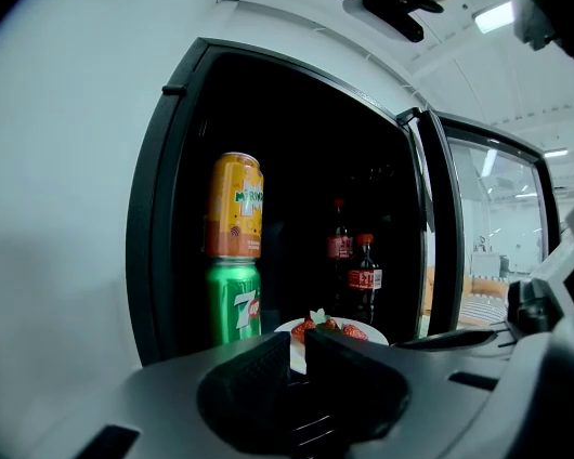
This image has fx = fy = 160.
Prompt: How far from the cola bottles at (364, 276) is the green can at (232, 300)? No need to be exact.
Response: 0.20 meters

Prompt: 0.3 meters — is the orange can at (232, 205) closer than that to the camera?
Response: yes

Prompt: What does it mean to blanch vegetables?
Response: Boil them briefly, then chill in ice water.

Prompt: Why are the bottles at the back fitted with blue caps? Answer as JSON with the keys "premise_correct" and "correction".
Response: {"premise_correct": false, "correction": "The bottle caps are red, not blue."}

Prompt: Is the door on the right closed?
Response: No, it's open.

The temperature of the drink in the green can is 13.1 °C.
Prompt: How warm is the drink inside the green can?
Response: 13.1 °C

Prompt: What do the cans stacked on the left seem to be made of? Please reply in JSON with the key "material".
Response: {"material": "metal"}

